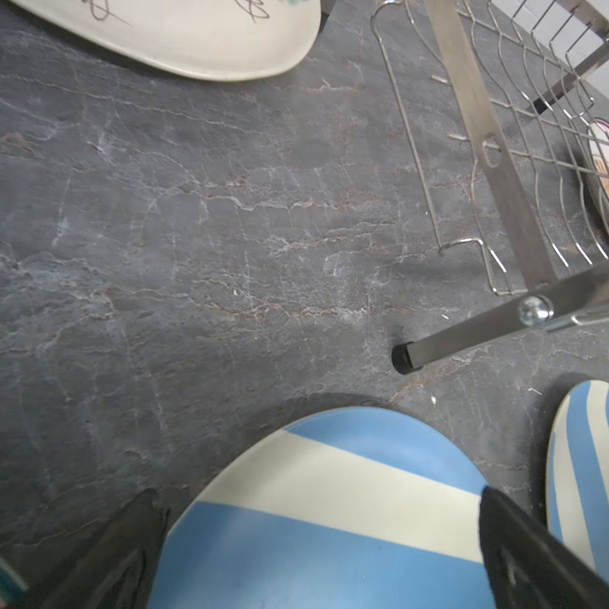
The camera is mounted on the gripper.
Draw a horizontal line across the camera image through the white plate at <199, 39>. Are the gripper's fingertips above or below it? below
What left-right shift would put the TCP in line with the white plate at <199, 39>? 6.1 centimeters to the left
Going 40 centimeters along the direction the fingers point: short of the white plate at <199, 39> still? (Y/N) N
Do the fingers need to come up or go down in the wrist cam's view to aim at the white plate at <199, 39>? up
